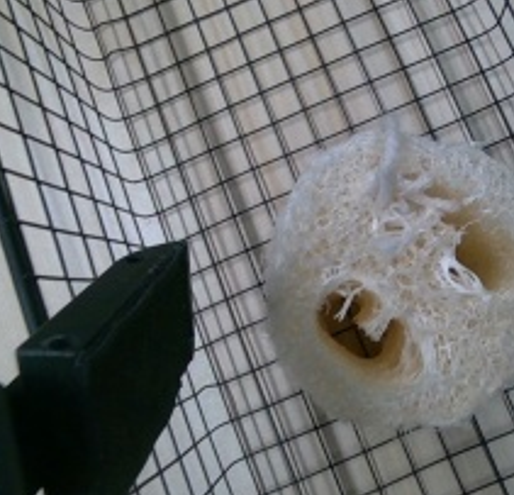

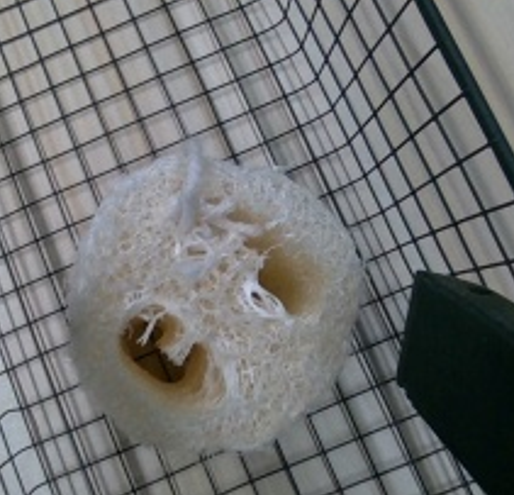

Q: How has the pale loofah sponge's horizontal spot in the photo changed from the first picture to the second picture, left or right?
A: left
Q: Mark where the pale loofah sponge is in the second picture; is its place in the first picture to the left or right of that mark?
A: right
